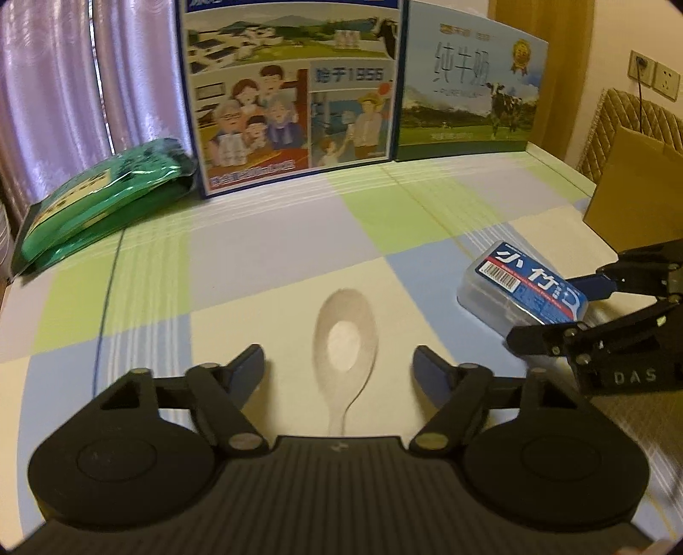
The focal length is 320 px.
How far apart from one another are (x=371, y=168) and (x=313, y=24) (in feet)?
0.573

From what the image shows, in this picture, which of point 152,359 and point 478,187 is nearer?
point 152,359

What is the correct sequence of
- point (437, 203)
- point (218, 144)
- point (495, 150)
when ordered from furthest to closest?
1. point (495, 150)
2. point (437, 203)
3. point (218, 144)

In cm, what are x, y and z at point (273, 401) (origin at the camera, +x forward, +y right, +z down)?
(15.5, -3.5, 6.7)

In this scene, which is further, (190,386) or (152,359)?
(152,359)

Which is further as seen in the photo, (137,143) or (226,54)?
(137,143)

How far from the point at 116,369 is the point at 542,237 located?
0.373 m

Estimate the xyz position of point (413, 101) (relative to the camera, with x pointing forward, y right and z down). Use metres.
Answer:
(0.318, 0.083, -0.195)

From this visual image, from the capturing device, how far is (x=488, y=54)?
302 millimetres

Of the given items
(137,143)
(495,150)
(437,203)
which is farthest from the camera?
(137,143)

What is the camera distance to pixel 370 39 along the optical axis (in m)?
0.252

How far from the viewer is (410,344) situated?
184 millimetres

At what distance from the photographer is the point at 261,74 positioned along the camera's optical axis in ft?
0.783

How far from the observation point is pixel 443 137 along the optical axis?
1.204ft

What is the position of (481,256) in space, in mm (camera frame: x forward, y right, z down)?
(196, 94, -11)

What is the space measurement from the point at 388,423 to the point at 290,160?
26.3cm

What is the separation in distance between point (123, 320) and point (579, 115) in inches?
44.65

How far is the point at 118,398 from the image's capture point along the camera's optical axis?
0.069 meters

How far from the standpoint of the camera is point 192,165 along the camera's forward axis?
0.266 m

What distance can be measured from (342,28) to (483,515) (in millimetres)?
336

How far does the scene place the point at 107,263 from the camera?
22.4 cm

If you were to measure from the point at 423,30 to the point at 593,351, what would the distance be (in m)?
0.335

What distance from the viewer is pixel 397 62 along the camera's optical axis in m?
0.281
